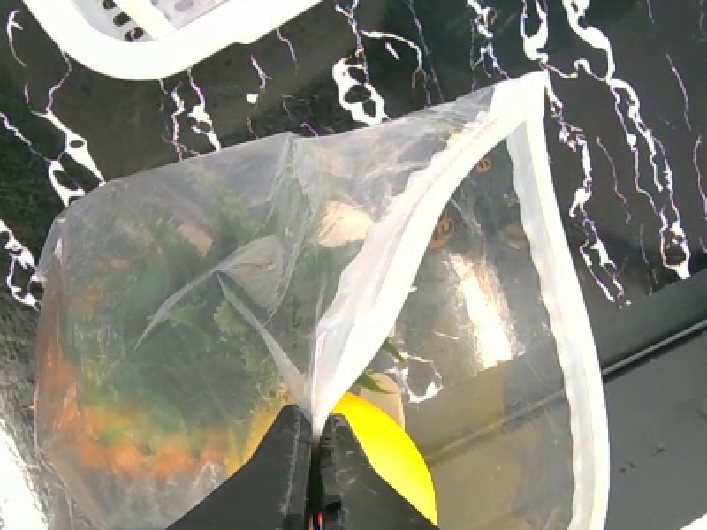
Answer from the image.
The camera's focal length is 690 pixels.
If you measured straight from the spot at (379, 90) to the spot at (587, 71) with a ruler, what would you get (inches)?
Around 6 inches

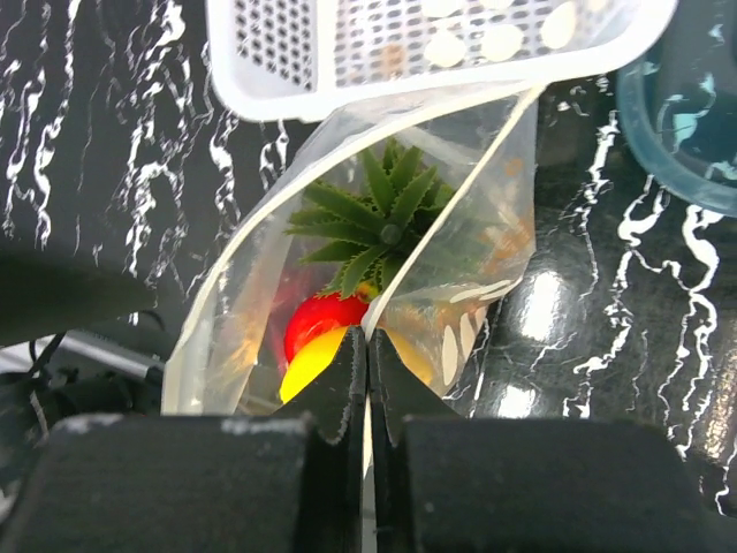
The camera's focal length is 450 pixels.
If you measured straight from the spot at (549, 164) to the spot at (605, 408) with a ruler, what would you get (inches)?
Around 7 inches

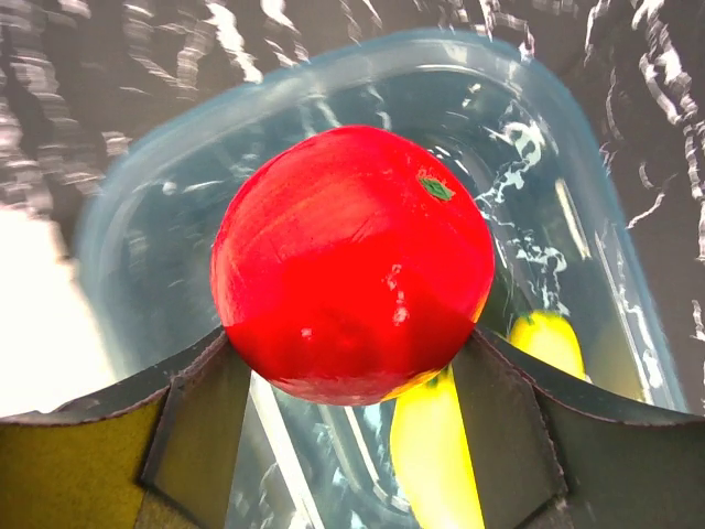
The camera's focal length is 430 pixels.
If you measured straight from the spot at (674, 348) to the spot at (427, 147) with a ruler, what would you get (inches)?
Around 8 inches

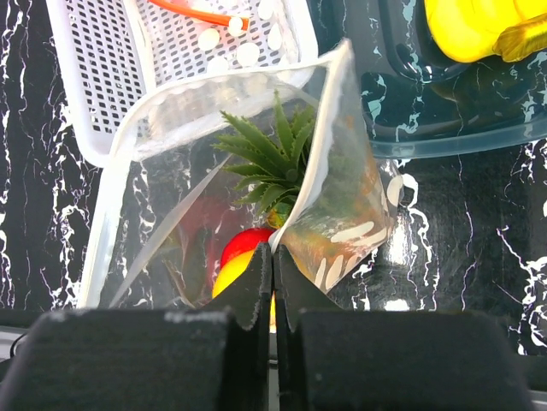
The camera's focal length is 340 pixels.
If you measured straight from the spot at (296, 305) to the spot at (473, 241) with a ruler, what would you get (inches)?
Around 13 inches

